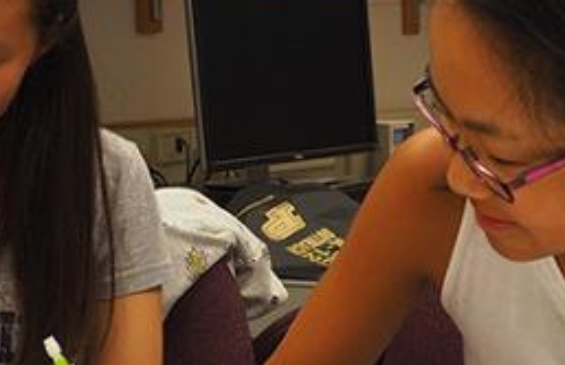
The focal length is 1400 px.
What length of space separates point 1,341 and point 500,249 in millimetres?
544

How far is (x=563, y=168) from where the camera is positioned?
93 cm

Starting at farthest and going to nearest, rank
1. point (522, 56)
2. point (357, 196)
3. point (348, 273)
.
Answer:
point (357, 196)
point (348, 273)
point (522, 56)

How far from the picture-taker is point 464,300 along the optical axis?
117cm

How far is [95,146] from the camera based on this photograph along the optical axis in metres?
1.39

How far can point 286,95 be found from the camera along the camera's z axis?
2.92m

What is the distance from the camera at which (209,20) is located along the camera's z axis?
271cm

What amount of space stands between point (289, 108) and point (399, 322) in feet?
5.57

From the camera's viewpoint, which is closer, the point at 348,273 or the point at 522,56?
the point at 522,56

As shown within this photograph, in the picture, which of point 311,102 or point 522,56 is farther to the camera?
point 311,102

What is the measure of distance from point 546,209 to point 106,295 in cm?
55

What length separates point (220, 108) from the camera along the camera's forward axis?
2726mm

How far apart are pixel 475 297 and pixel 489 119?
0.28 m

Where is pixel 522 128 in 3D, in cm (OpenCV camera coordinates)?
(16, -4, 92)

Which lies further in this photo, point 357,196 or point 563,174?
point 357,196

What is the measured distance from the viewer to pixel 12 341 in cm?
132

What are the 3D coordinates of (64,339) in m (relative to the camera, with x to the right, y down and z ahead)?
(-0.21, 0.15, 1.31)

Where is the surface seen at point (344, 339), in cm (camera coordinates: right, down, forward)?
(5, 14, 123)

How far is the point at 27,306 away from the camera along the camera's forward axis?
4.33ft

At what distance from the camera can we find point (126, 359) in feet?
4.35

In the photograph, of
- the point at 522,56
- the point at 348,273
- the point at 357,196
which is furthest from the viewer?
the point at 357,196

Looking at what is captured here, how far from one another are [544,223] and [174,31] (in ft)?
7.12

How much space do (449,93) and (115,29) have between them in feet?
6.61
